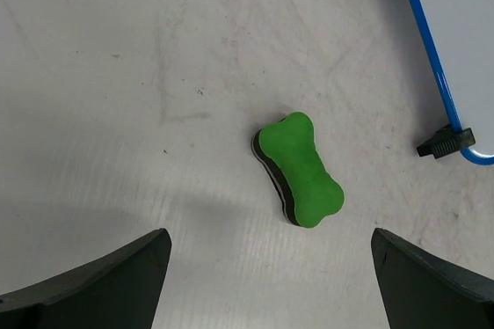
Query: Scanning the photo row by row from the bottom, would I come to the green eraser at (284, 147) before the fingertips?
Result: no
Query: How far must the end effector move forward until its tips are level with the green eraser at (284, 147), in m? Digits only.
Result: 0.079
